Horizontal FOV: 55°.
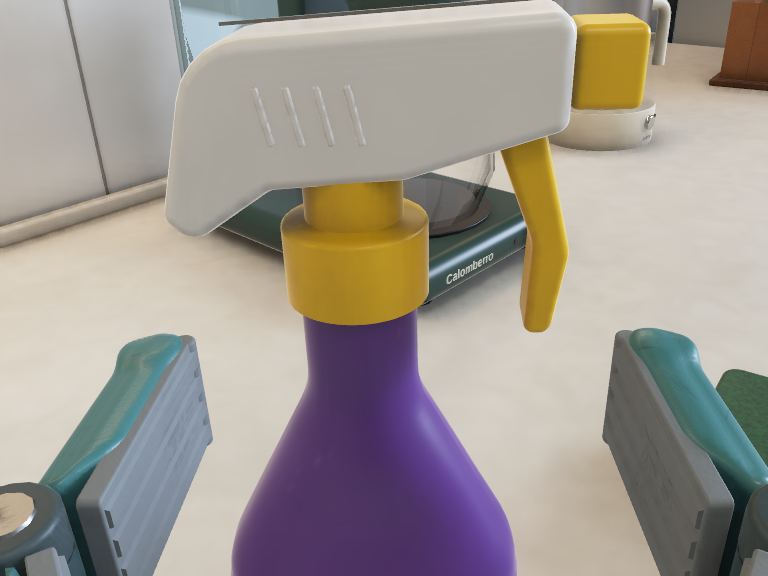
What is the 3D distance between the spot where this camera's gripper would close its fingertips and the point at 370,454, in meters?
0.043

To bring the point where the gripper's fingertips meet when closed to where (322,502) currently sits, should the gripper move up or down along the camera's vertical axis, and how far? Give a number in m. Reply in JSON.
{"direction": "down", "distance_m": 0.031}

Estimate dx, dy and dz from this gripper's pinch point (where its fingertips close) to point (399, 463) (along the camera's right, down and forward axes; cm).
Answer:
(0.0, 2.0, 4.1)

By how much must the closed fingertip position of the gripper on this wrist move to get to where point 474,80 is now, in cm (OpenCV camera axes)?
(1.3, -6.1, 0.2)

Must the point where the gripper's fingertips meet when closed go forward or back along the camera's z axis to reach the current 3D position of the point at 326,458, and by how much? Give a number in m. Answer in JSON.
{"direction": "forward", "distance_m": 0.041}

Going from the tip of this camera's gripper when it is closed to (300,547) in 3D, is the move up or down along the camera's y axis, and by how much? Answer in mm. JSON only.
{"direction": "down", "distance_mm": 44}

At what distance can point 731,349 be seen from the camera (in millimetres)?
440

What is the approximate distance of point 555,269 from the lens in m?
0.158

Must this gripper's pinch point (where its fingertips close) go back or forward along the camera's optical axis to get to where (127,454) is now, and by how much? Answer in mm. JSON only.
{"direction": "back", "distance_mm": 27}

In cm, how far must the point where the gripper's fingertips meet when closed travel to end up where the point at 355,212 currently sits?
4.2

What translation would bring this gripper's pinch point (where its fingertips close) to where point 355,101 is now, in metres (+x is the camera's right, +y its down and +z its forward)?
(-0.009, -0.058, 0.005)

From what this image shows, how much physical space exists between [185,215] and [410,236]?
0.047m

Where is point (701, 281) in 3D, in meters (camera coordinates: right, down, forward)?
(0.224, -0.005, 0.518)

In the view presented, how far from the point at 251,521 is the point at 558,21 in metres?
0.144

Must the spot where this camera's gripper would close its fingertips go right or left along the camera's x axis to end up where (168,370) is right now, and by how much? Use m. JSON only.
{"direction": "left", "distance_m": 0.041}

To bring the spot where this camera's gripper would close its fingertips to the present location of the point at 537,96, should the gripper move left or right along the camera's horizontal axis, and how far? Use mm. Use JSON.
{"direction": "right", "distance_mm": 25}

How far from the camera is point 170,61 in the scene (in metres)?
0.684

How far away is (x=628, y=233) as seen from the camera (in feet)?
1.956

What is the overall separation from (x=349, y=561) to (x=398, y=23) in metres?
0.128

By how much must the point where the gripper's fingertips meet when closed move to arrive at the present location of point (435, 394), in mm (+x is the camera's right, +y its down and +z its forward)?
(25, 37, 275)
